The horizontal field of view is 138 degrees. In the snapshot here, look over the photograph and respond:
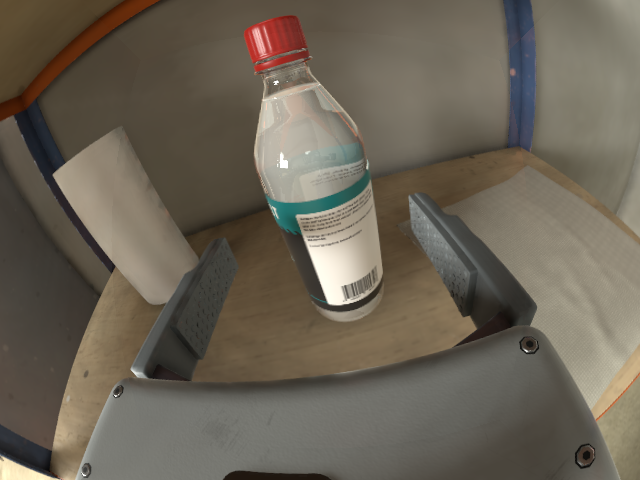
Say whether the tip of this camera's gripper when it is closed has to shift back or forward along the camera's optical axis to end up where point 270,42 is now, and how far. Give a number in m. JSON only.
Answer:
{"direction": "back", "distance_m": 0.033}

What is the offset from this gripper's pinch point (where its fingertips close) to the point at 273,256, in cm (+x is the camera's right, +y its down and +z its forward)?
(-6.0, 2.6, 20.0)

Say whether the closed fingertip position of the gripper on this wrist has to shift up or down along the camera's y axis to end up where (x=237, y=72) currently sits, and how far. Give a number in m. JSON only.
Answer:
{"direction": "up", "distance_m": 0.229}

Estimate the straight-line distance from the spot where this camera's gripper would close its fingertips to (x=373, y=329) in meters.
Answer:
0.132

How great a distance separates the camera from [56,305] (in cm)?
36.8

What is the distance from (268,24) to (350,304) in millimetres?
212

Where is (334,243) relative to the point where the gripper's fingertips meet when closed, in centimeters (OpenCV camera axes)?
(1.1, 0.6, 3.1)

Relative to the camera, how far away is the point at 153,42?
0.811 ft

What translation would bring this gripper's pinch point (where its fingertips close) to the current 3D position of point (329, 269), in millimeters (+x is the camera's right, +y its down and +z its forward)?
(8, 25, 47)

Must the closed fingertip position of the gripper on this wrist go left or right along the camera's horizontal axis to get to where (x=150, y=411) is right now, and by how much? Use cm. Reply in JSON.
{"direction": "left", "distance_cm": 3.6}

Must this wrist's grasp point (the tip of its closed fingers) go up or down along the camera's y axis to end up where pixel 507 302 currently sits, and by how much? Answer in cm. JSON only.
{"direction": "down", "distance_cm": 2.1}

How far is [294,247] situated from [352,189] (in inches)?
2.44

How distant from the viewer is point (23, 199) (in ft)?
1.029

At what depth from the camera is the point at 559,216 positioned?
0.260 m

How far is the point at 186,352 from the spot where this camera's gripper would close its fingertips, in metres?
0.091

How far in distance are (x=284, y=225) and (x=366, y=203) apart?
57 millimetres

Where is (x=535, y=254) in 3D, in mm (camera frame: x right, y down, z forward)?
(247, 17, 234)

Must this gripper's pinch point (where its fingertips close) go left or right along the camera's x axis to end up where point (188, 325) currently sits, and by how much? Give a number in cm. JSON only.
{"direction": "left", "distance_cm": 5.2}

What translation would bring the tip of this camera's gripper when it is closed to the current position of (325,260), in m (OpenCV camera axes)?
(0.005, 0.018, 0.041)

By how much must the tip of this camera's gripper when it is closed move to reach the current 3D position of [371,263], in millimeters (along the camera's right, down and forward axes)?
(42, 22, 60)
